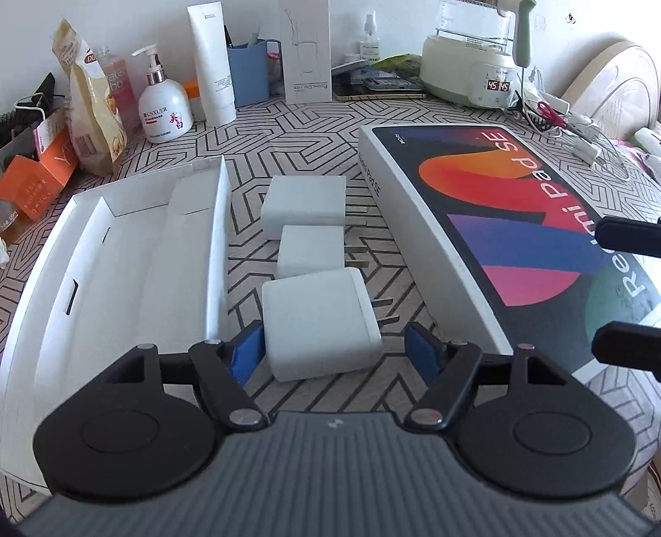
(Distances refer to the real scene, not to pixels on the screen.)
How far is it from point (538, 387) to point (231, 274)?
191 mm

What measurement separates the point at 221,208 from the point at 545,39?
981 millimetres

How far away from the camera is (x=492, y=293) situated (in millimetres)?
141

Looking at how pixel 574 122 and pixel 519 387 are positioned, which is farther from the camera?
pixel 574 122

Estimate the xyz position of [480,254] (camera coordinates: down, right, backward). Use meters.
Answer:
(-0.001, 0.081, -0.159)

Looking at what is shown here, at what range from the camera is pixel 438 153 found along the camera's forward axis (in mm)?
237

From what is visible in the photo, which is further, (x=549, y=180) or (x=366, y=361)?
(x=549, y=180)

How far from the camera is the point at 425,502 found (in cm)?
3.5

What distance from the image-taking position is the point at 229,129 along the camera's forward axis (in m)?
0.38

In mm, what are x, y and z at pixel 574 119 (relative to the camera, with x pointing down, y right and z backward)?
(-278, 492, -442)

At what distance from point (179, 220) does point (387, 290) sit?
0.15 metres

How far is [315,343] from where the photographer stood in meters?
0.14

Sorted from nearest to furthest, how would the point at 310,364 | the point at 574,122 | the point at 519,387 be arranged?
1. the point at 519,387
2. the point at 310,364
3. the point at 574,122

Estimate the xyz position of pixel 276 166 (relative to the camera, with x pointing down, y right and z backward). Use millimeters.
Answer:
(-91, -60, -302)

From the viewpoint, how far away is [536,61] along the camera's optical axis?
0.62m

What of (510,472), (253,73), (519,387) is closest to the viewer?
(510,472)

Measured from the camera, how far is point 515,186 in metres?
0.21

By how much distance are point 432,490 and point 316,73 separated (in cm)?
47.7

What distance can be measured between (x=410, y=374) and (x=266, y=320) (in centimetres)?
8.2

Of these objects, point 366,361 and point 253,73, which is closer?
point 366,361

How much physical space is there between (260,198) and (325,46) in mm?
276

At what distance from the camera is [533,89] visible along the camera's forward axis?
1.506ft

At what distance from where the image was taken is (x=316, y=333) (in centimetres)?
14.0
